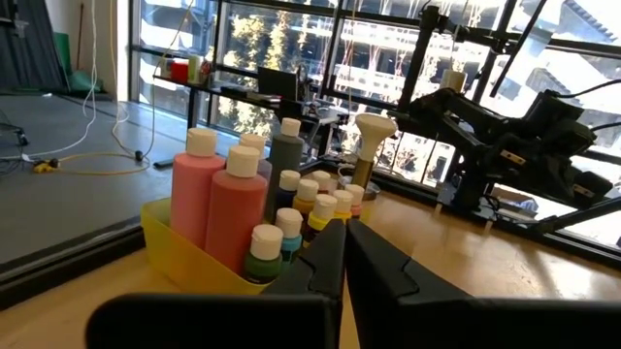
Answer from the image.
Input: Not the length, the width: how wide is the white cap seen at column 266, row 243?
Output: About 27mm
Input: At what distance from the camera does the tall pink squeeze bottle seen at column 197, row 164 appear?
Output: About 302mm
